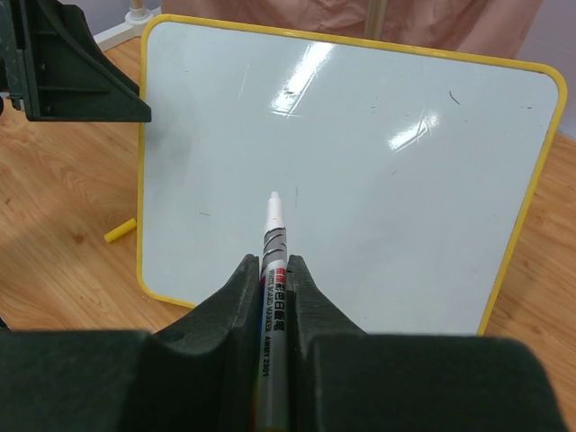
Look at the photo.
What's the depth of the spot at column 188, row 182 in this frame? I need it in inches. 14.2 in
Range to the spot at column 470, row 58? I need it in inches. 11.3 in
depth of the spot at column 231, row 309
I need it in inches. 3.6 in
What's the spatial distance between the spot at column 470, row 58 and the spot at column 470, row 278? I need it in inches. 7.2 in
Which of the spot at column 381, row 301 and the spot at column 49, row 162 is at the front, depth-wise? the spot at column 381, row 301
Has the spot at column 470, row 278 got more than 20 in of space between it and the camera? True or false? false
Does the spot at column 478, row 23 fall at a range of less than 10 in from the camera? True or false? false
